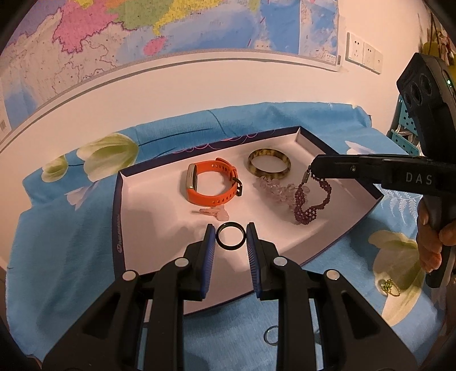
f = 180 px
is the orange watch at [221, 165] thinner than 3 cm across
True or false? Answer: False
Camera-wise, the orange watch at [221, 165] or the pink charm at [217, 211], which is closer? Answer: pink charm
